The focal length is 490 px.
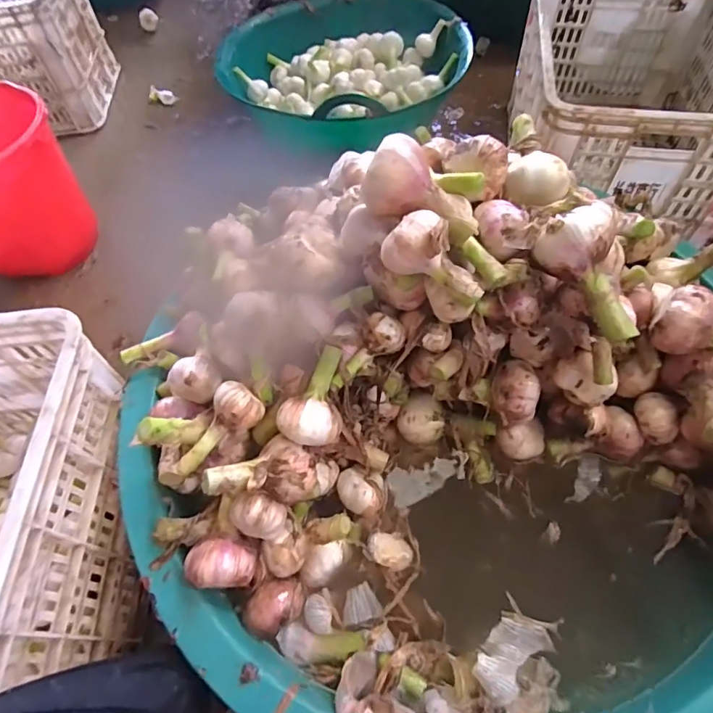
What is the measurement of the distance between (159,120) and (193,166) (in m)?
0.136

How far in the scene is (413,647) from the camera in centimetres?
45.9

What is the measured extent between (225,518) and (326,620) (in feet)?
0.444

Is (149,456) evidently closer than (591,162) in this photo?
Yes

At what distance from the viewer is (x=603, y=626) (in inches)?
18.51

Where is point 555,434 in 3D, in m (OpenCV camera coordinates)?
(0.222, 0.086, 0.545)

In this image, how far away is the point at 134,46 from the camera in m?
1.549

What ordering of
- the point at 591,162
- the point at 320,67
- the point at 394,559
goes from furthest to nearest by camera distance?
1. the point at 320,67
2. the point at 591,162
3. the point at 394,559

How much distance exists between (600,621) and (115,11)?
2061 millimetres

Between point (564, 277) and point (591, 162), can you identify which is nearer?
point (564, 277)

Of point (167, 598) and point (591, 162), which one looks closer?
point (167, 598)

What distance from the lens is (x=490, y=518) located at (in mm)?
526

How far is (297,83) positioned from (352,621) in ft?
3.642

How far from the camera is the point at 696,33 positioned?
3.342 feet

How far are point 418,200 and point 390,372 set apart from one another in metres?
0.154

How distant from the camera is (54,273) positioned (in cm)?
91.5

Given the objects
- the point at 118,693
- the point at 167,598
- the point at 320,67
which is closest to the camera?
the point at 118,693

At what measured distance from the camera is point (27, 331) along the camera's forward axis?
21.27 inches

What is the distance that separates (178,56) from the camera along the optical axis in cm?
158.2

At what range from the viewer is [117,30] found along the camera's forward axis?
5.237 ft

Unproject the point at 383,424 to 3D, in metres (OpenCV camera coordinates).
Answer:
(0.030, 0.074, 0.537)

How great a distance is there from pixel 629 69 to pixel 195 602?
4.522ft

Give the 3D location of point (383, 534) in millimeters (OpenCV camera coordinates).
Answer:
(28, 183, 509)
